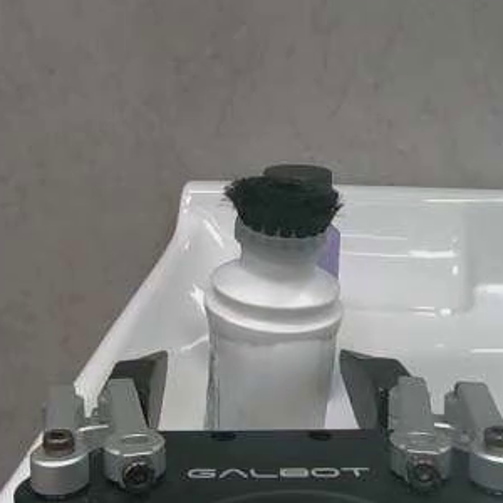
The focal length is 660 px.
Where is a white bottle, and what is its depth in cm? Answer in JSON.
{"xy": [274, 305], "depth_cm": 18.0}
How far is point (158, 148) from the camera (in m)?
0.533
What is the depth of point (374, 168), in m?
0.513
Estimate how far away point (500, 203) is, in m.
0.487
